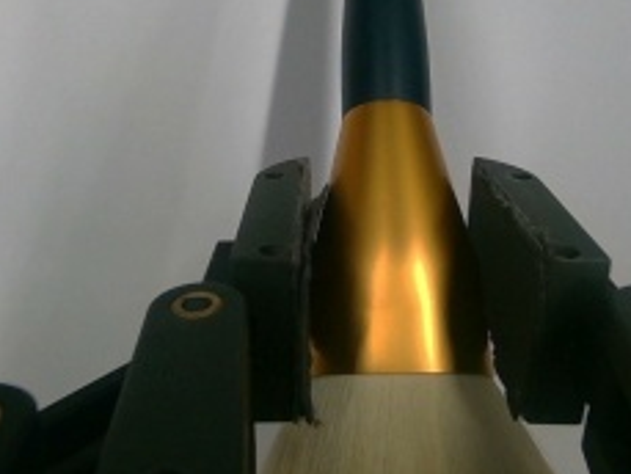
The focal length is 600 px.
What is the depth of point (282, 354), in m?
0.068
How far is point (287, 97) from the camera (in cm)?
17.4
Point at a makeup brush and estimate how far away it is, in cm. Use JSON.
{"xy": [414, 436], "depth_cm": 6.3}
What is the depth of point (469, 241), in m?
0.086
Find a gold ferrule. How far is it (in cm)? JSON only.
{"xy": [398, 315], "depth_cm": 7.3}
